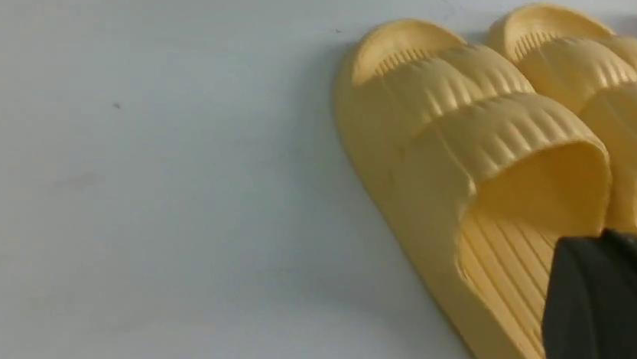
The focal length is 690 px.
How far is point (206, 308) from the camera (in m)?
0.302
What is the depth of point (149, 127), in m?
0.356
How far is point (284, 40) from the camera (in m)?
0.417
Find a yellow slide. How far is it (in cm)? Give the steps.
Position in the image: (480, 162)
Endpoints: (402, 246), (581, 121)
Apparent span = sqrt((581 - 402)**2 + (246 - 121)**2) = 218 px
Actual span ~ 10.2 cm
Depth = focal length * actual span / apparent span = 690 * 10.2 / 218 = 32.3 cm
